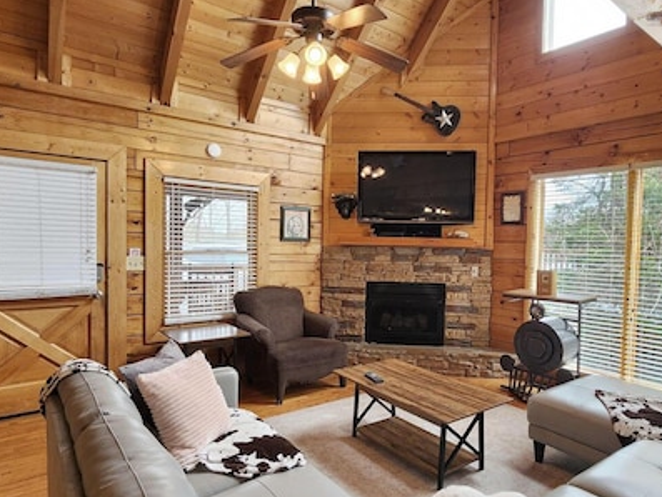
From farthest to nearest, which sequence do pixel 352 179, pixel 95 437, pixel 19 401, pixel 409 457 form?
1. pixel 352 179
2. pixel 19 401
3. pixel 409 457
4. pixel 95 437

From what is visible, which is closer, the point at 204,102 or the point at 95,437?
the point at 95,437

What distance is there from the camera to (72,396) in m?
1.71

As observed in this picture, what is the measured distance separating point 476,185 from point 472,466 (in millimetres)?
3133

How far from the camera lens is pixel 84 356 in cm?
401

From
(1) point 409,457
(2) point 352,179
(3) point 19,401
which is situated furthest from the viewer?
(2) point 352,179

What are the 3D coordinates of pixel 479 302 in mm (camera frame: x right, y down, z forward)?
(1709, 622, 4960)

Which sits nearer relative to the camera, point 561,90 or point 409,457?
point 409,457

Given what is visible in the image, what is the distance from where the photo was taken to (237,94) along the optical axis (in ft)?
15.8

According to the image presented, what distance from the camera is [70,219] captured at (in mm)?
3905

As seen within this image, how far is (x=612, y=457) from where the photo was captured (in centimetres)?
200

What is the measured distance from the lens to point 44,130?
12.6 ft

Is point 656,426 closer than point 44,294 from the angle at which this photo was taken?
Yes

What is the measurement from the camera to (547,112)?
178 inches

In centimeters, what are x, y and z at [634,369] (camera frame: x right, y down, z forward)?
(284, 113, 392)

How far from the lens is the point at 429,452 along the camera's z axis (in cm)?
279

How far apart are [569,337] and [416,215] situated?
6.79 feet

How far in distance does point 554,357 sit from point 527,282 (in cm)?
126

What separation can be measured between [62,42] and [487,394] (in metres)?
4.07

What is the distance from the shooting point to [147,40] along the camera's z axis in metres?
4.13

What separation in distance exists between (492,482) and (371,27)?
13.8ft

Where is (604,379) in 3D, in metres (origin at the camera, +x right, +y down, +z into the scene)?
(1.96, 0.94, 3.02)

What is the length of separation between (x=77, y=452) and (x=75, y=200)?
304cm
